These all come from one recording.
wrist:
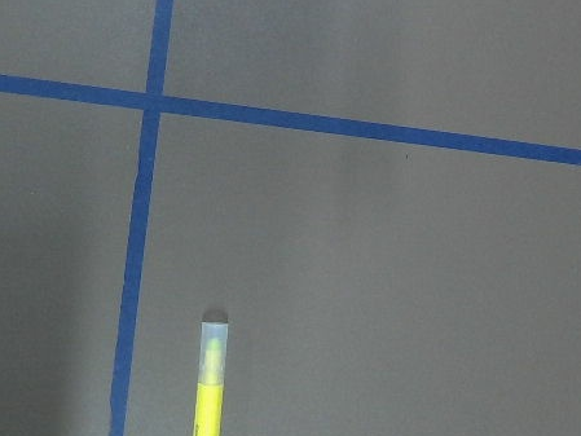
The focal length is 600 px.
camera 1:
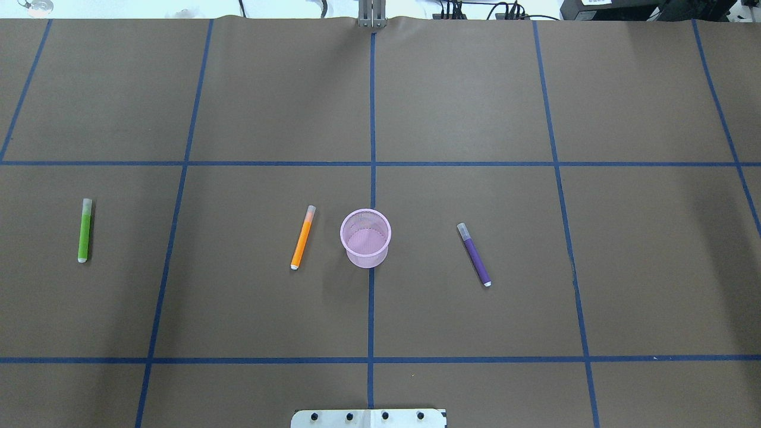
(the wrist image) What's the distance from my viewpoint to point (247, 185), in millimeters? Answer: 364 millimetres.
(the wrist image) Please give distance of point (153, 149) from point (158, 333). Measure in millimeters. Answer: 110 millimetres.
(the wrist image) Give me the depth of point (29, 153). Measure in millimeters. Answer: 341 millimetres.
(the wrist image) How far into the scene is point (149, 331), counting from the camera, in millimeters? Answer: 348 millimetres.
